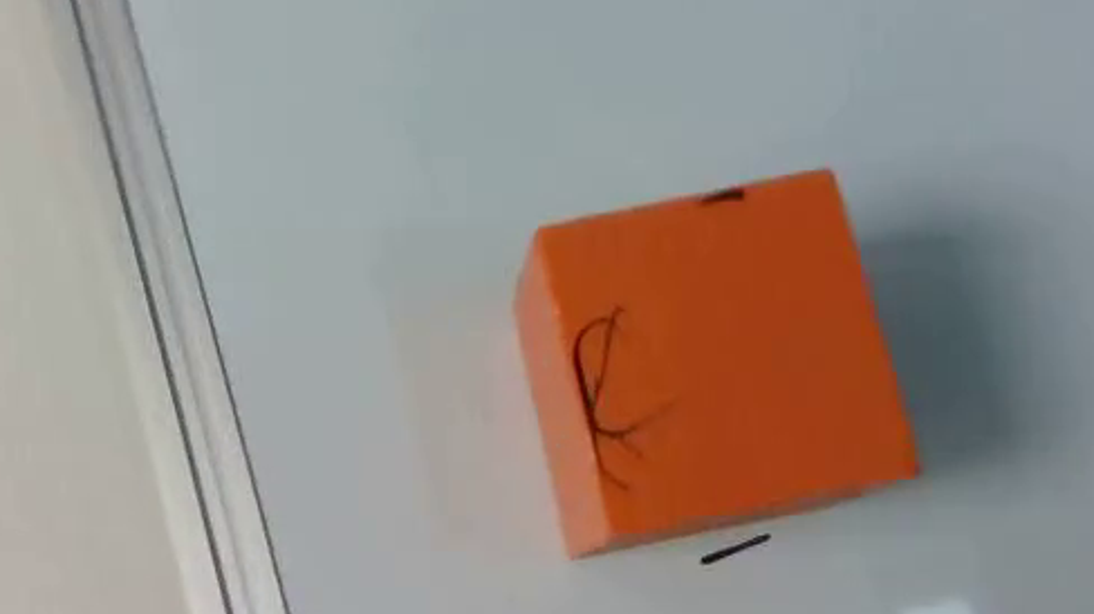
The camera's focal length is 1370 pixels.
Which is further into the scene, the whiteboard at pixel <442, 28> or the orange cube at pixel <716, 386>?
The whiteboard.
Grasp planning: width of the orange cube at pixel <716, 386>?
6.1 centimeters.
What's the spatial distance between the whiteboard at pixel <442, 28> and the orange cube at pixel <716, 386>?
11.1 centimeters.
